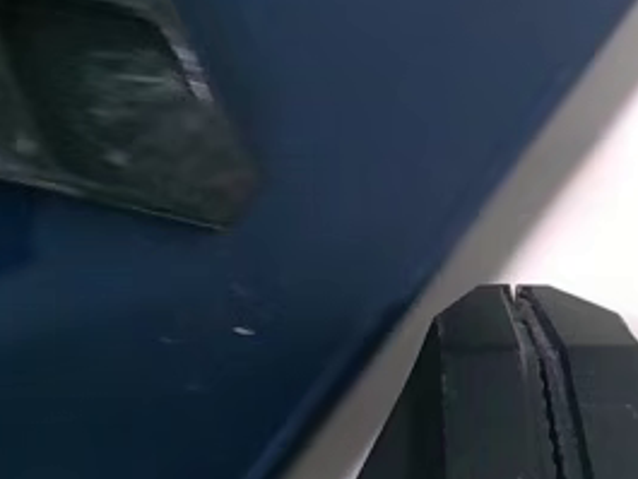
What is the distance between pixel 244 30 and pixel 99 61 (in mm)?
15

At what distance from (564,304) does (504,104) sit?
25 mm

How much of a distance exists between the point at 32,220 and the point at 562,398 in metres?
0.05

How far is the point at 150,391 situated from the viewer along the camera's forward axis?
0.08 m

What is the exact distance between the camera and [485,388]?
0.235 ft

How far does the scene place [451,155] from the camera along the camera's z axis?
0.10 m

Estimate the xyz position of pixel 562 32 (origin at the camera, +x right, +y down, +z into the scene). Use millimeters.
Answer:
(26, -22, 101)

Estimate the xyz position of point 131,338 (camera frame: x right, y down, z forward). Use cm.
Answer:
(-1.6, 0.9, 8.4)

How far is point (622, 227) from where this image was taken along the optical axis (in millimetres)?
116

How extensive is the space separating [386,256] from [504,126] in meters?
0.02

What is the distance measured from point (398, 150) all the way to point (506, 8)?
2.0 cm

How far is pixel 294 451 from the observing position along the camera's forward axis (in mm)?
88

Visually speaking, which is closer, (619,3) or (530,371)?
(530,371)

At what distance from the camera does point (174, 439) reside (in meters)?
0.09

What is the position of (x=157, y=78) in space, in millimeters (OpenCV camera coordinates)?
(-13, -14, 82)

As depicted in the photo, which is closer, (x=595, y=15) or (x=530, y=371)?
(x=530, y=371)

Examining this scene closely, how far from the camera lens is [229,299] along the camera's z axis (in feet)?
0.29

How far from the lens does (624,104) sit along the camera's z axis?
0.12 m

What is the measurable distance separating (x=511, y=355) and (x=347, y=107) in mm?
30

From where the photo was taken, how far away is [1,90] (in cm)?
7.6
